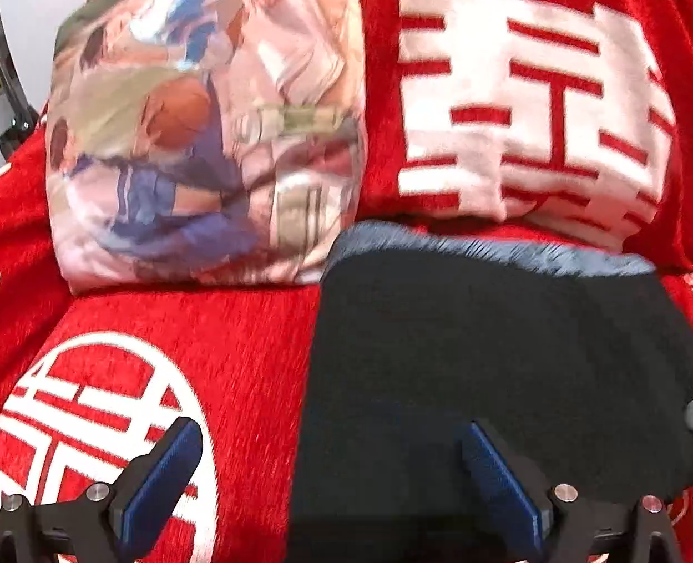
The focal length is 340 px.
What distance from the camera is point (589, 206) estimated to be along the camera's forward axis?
0.32 metres

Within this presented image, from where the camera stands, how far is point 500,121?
0.29 m

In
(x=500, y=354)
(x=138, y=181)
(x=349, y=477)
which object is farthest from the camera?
(x=138, y=181)

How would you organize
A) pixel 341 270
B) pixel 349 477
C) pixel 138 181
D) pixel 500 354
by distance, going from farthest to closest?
1. pixel 138 181
2. pixel 341 270
3. pixel 500 354
4. pixel 349 477

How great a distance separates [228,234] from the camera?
263mm

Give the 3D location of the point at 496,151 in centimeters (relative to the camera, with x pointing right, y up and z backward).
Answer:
(15.0, 13.3, -30.3)

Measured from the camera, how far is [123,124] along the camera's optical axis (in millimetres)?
218

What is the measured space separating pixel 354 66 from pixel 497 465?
0.27 meters

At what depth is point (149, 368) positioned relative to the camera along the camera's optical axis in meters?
0.23

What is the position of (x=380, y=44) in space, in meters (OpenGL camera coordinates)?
(0.035, 0.227, -0.269)

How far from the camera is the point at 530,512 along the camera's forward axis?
58mm

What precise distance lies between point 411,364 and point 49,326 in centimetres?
42.6

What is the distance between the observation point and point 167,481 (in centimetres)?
7.5

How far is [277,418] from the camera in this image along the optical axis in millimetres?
203

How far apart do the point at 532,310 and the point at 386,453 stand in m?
0.11

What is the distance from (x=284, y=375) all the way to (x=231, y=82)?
217 mm

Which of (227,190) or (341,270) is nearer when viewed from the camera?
(341,270)

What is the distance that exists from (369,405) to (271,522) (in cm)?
9.9

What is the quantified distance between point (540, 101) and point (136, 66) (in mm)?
373

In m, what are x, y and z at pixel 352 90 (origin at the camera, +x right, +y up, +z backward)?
(0.006, 0.151, -0.241)

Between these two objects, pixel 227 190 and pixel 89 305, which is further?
pixel 89 305

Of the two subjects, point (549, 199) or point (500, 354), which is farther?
point (549, 199)

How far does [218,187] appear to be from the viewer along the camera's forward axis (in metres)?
0.25
